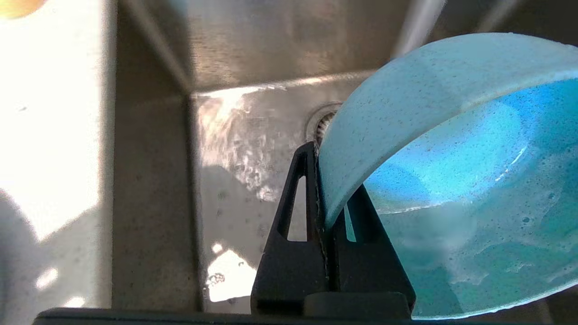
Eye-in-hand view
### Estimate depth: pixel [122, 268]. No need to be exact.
25 cm.

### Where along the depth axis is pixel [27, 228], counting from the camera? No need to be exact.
21 cm.

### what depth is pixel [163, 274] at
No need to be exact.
32 cm.

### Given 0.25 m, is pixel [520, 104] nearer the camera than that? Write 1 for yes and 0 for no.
1

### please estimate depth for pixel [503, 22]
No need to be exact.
36 cm.

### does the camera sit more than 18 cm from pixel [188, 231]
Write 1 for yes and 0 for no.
1

